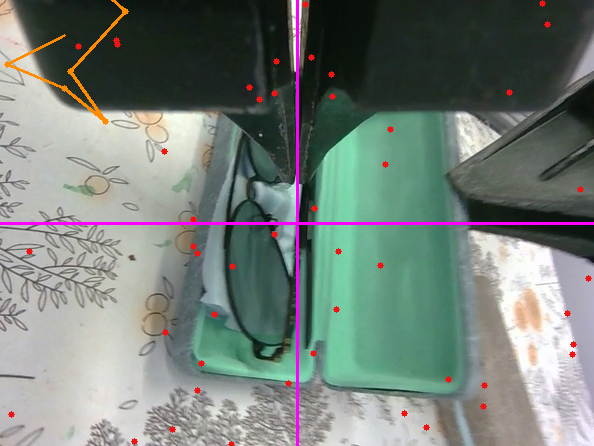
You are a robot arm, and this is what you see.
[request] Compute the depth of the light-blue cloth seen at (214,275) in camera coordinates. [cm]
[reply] approximately 14.4 centimetres
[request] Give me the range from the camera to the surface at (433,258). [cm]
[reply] approximately 14.6 centimetres
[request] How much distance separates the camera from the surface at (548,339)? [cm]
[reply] approximately 40.4 centimetres
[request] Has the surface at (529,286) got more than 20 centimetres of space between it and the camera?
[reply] yep
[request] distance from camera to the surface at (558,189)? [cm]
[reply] approximately 14.2 centimetres
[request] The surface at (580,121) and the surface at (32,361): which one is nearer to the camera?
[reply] the surface at (32,361)
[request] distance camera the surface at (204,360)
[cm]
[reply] approximately 13.6 centimetres
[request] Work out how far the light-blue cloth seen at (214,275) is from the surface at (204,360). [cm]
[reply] approximately 3.2 centimetres
